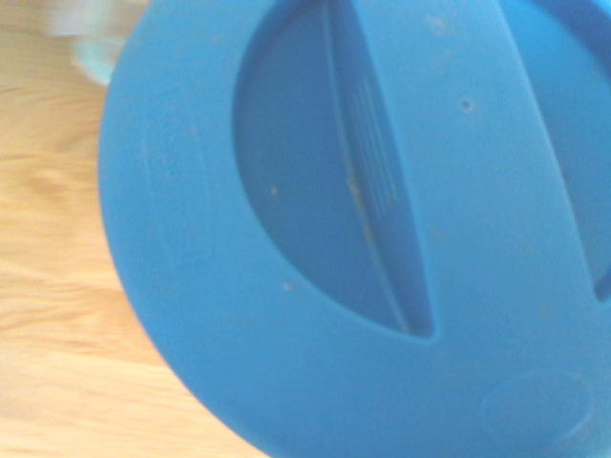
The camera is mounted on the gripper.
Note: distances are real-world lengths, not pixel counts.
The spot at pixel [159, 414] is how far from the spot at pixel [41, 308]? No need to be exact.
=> About 12 cm apart.
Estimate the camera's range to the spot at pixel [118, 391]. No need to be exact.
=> 42 cm or so.
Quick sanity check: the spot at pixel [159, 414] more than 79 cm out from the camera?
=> no
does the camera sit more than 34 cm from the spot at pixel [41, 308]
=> yes
